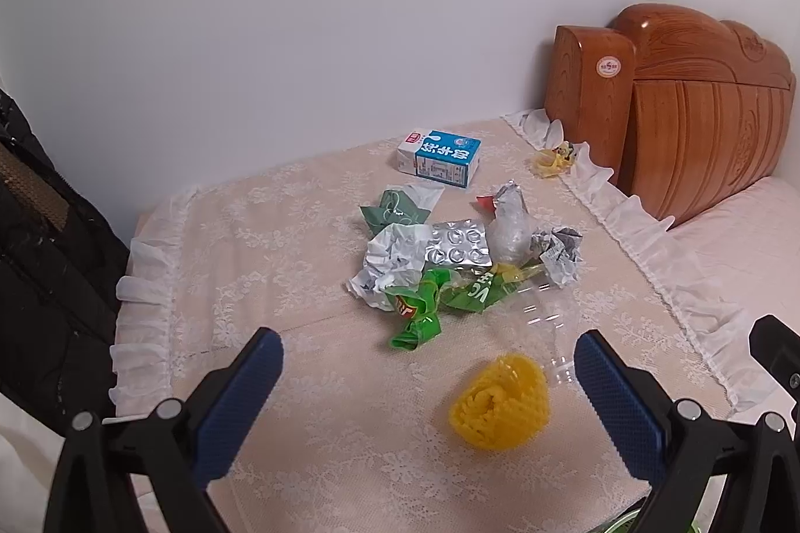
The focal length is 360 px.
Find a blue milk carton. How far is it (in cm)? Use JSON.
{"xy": [432, 154], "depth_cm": 47.4}
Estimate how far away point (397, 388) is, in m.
0.304
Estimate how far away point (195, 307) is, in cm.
35.5
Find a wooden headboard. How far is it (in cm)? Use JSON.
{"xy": [681, 99], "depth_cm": 57.0}
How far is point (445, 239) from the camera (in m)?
0.383
